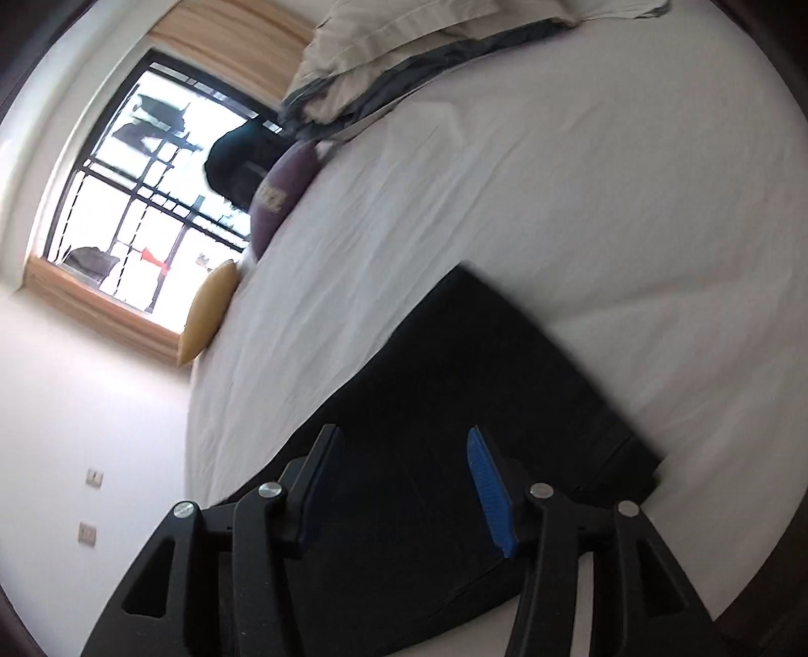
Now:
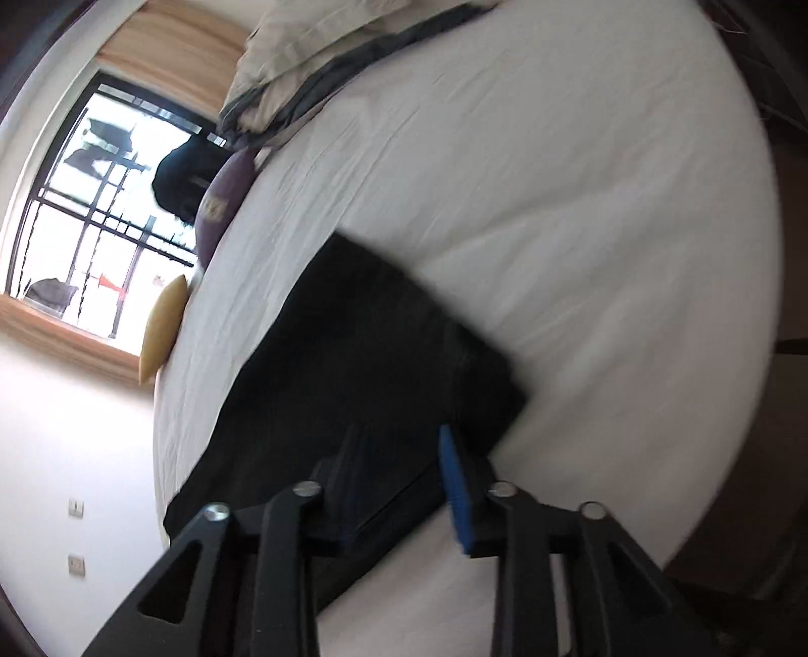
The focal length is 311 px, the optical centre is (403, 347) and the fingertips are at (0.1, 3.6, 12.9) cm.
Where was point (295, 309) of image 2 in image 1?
[407, 341]
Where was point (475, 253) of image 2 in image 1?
[618, 323]
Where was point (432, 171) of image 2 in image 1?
[558, 212]
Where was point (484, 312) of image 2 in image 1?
[627, 392]
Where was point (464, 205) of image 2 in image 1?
[602, 263]
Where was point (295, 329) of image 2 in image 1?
[404, 363]
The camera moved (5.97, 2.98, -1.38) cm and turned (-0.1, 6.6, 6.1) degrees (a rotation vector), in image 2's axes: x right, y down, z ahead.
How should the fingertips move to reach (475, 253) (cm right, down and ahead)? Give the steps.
In image 1: (618, 323)
Lens distortion: too large to triangulate
Estimated depth ≈ 17.0 cm
Right of the camera ≈ 4.2 cm
Down from the camera ≈ -5.4 cm
Offset = (right, down, depth) - fingertips = (4.2, -5.4, 17.0) - (0.1, 3.6, 12.9) = (4.1, -9.0, 4.1) cm
Would the fingertips close on that exact spot? no
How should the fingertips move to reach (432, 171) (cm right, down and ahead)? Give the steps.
In image 1: (558, 212)
Lens distortion: too large to triangulate
Estimated depth ≈ 22.1 cm
Right of the camera ≈ 2.3 cm
Down from the camera ≈ -14.2 cm
Offset = (right, down, depth) - fingertips = (2.3, -14.2, 22.1) - (0.1, 3.6, 12.9) = (2.2, -17.8, 9.2) cm
Would the fingertips close on that exact spot? no
